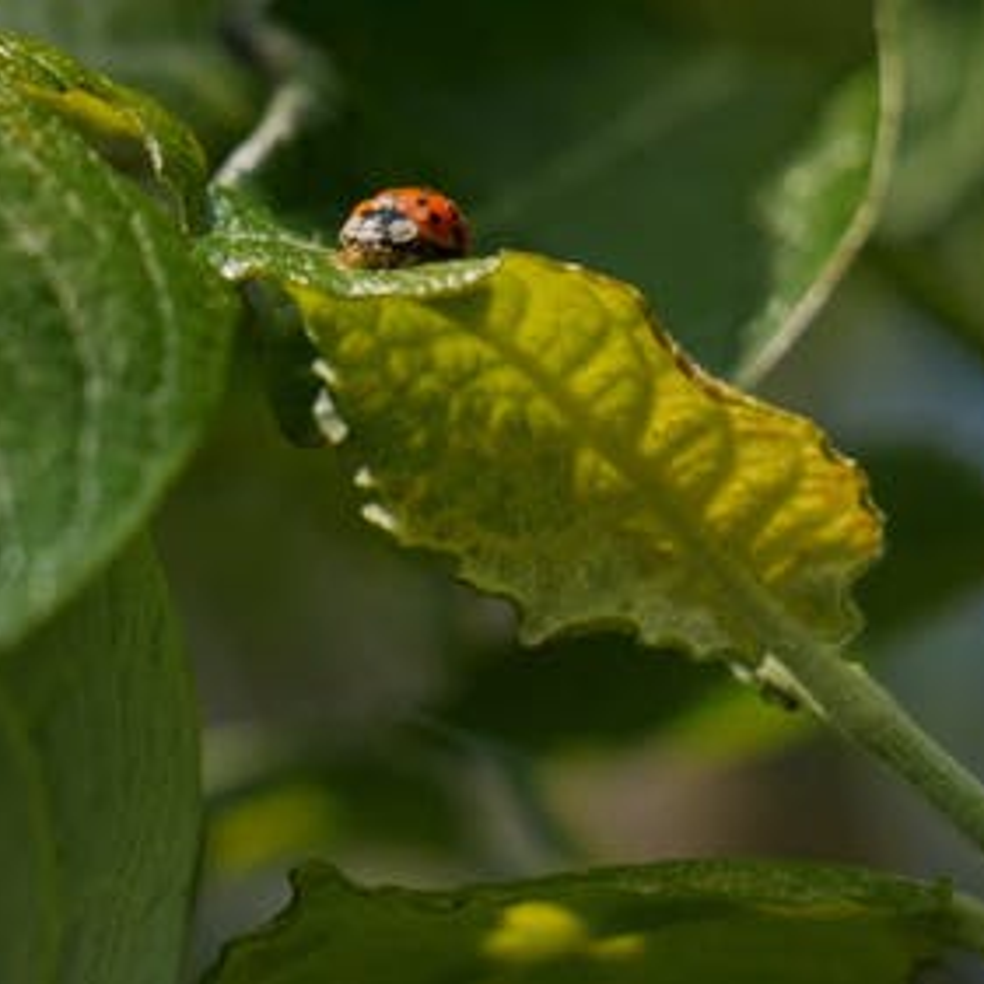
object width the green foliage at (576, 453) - 16mm
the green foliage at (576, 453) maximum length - 37mm
